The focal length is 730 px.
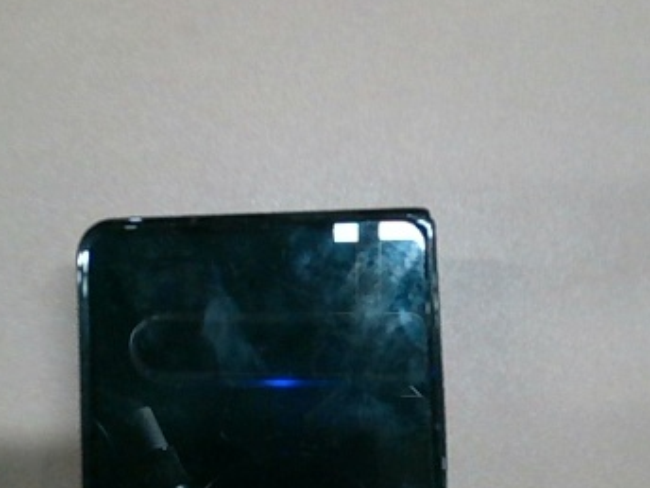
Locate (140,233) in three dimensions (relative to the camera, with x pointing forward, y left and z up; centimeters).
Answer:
(14.1, 3.6, 0.2)

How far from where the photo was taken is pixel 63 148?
177 mm

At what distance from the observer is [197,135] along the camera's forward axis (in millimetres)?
184

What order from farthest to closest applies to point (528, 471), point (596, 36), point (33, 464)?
point (596, 36) > point (528, 471) > point (33, 464)

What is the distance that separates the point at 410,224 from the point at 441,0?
8.5 cm

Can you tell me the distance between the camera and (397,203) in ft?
0.621

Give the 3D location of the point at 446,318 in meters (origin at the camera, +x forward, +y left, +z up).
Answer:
(0.187, -0.031, -0.019)

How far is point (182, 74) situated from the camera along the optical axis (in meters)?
0.186

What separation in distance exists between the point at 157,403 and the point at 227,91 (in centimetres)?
8.5

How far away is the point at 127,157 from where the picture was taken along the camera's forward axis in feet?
0.590

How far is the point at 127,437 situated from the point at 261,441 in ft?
0.084

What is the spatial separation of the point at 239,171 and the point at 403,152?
0.140 ft

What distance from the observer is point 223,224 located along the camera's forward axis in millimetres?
142

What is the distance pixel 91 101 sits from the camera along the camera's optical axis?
0.181 m

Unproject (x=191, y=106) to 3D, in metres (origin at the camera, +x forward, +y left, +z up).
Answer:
(0.185, 0.033, 0.034)

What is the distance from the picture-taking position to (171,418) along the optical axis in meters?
0.138

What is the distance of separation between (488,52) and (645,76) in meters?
0.046

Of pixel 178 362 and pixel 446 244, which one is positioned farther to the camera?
pixel 446 244

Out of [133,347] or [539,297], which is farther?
[539,297]

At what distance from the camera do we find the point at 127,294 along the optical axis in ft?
0.458

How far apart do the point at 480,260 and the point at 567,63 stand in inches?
2.40

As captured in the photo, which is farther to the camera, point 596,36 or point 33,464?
point 596,36

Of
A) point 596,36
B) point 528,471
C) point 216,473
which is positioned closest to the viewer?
point 216,473
